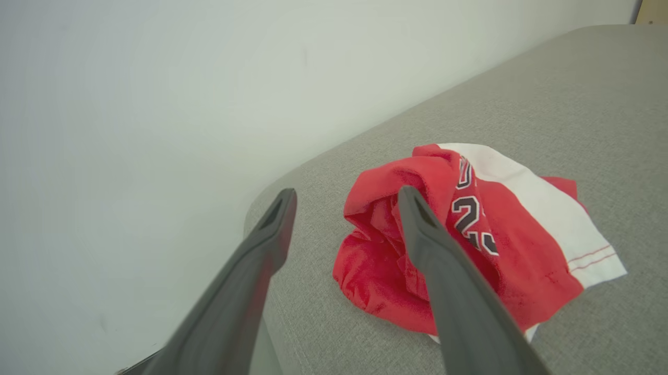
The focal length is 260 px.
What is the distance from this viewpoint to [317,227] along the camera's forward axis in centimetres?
22.7

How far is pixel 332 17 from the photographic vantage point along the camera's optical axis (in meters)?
0.359

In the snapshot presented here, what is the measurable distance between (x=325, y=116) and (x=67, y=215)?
1.341ft

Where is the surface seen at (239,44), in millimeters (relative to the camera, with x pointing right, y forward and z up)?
(-122, 329, 185)

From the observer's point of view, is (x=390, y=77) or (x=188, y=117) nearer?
(x=188, y=117)

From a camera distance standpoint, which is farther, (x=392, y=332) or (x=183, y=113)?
(x=183, y=113)

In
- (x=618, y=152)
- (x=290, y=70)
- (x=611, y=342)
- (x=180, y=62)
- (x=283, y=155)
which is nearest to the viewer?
(x=611, y=342)

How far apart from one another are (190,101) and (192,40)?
7.6cm

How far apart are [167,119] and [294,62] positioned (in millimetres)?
191

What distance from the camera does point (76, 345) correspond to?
0.436 metres

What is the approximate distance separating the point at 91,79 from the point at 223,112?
0.486ft

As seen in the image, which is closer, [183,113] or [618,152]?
[618,152]

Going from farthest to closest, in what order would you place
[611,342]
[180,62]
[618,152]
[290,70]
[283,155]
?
[283,155] > [290,70] > [180,62] > [618,152] > [611,342]

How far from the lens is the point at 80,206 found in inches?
13.87

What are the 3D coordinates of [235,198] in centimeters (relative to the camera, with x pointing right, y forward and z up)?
(-17.6, 46.0, -2.0)

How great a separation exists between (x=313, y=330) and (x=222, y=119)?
0.318 meters

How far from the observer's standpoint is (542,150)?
230 mm

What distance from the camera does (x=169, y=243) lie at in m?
0.451

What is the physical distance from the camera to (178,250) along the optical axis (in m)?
0.469

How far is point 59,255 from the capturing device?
1.229 ft

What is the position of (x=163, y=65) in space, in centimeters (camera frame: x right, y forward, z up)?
(-20.7, 30.6, 14.7)

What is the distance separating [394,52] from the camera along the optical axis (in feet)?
1.408

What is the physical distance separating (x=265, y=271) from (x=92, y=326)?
1.981 feet
